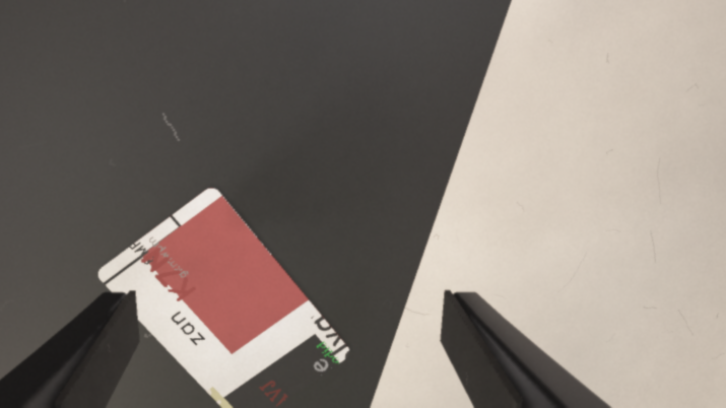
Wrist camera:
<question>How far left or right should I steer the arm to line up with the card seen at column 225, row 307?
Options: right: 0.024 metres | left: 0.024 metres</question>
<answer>left: 0.024 metres</answer>
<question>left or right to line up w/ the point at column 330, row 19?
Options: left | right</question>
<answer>right</answer>
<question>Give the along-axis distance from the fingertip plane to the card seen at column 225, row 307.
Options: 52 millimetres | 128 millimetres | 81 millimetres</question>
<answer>52 millimetres</answer>
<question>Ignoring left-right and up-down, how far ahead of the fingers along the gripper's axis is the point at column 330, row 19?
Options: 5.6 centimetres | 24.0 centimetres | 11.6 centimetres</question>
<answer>5.6 centimetres</answer>
